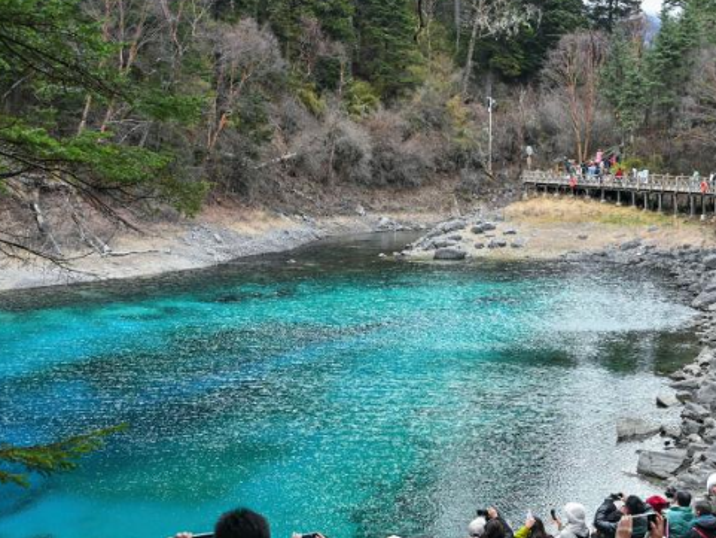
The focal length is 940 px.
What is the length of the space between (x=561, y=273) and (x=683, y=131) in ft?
61.9

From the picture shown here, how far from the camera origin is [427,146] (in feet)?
172

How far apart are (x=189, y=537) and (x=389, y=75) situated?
5089 cm

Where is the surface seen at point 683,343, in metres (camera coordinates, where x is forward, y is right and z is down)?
(21.87, 7.58, 1.74)

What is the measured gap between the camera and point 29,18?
182 inches

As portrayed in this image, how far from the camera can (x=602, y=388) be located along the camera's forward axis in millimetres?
17802

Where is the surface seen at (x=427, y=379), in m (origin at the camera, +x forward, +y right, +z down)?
(18.53, 1.38, 2.18)

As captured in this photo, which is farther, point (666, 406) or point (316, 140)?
point (316, 140)

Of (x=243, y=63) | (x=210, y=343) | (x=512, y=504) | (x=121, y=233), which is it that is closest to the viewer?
(x=512, y=504)

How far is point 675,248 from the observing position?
36752mm

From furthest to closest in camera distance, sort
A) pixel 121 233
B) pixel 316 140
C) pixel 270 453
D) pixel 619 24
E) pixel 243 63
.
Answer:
pixel 619 24 → pixel 316 140 → pixel 243 63 → pixel 121 233 → pixel 270 453

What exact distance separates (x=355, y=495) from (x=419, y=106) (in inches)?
1687

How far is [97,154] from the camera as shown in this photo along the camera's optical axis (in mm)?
5038

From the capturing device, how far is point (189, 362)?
2021 centimetres

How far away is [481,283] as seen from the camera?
30.8m

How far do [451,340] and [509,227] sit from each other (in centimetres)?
2050

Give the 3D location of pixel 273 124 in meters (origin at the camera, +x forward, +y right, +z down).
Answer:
(45.62, -4.09, -6.94)

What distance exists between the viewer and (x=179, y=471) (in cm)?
1342

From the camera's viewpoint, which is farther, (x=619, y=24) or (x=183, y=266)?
(x=619, y=24)

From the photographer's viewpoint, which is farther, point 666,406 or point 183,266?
point 183,266

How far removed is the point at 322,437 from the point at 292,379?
3.90 meters

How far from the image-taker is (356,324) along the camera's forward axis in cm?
2418

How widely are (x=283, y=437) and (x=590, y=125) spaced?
4023 cm
